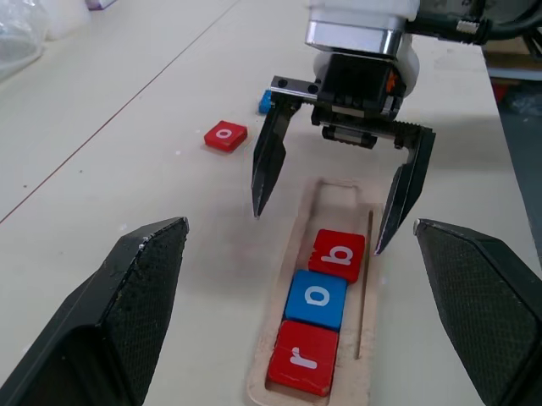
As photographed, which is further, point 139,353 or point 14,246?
point 14,246

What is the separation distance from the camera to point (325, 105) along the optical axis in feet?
0.63

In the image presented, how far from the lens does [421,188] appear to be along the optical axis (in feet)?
0.59

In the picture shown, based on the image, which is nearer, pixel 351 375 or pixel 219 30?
pixel 351 375

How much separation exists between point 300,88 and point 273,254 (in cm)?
10.6

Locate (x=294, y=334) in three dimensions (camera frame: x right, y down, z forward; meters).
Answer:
(0.012, 0.069, 0.177)

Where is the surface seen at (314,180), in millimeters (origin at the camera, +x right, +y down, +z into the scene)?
(34, -20, 264)

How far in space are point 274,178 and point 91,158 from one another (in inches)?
7.12

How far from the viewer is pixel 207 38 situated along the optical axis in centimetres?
47.2

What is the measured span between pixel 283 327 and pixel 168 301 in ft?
0.36

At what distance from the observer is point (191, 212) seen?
247 mm

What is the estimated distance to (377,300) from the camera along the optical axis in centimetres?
19.6

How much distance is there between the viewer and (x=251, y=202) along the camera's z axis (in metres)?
0.25

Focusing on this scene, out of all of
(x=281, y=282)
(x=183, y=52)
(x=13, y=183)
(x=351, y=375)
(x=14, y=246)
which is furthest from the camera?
(x=183, y=52)

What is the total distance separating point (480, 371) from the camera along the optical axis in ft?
0.23

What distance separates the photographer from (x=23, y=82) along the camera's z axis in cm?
40.4

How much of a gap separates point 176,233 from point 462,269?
2.94 inches
